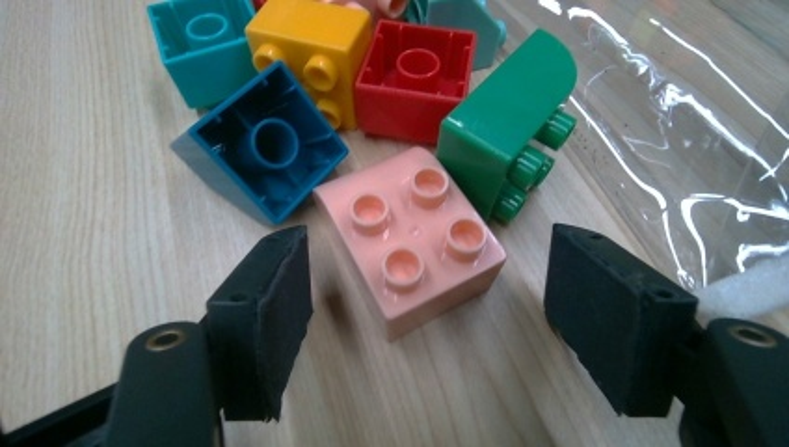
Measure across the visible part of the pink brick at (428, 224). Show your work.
Physical span ≈ 3.1 cm
Endpoints: (356, 262), (470, 203)
Span in pixels = sqrt((470 - 356)^2 + (262 - 203)^2) = 128 px
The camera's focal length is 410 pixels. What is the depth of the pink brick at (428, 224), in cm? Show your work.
Distance from the camera = focal length * physical span / span in pixels = 410 * 3.1 / 128 = 9.9 cm
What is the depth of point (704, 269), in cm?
11.2
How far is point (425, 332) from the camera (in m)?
0.103
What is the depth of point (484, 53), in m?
0.144
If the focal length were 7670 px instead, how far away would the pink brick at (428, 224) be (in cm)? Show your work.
Distance from the camera = focal length * physical span / span in pixels = 7670 * 3.1 / 128 = 185.8 cm
